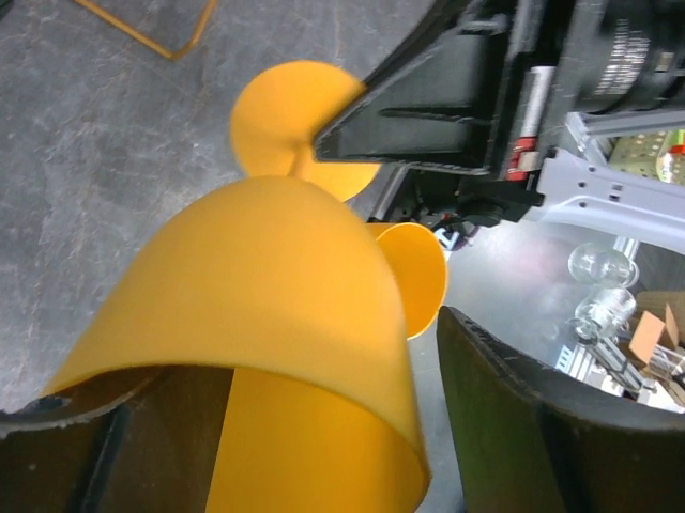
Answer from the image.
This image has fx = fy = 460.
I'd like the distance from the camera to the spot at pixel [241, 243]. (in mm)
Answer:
110
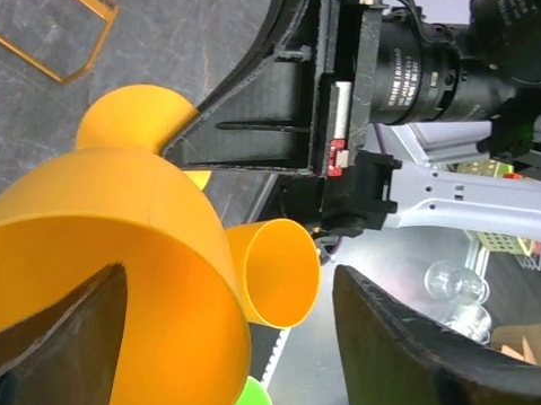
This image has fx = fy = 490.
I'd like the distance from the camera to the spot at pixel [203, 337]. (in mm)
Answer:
152
